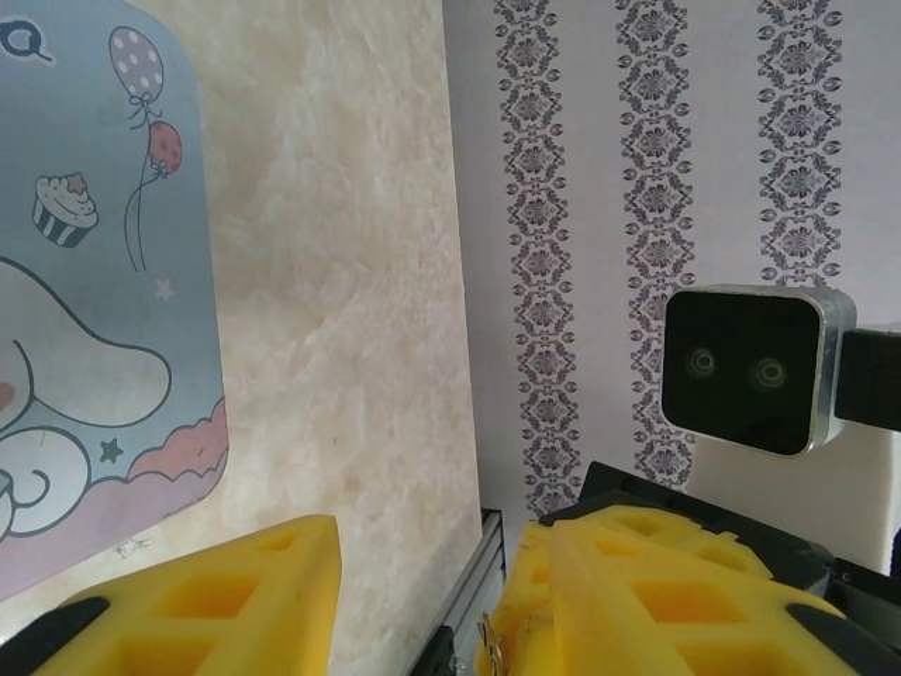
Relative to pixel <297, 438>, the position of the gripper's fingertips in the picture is lower.
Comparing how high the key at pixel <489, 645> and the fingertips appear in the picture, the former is lower.
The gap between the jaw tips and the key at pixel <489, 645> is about 2.1 cm.
